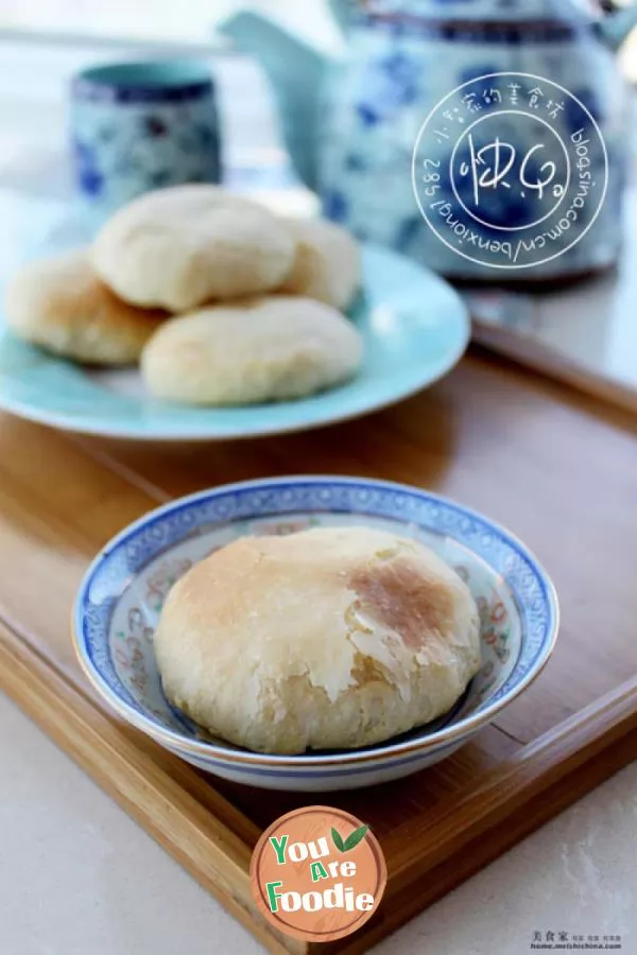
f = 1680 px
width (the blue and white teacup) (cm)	6.6
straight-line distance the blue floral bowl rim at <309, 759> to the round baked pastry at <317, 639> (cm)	3.4
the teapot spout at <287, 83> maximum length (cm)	7.6
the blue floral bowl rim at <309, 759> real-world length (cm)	11.3
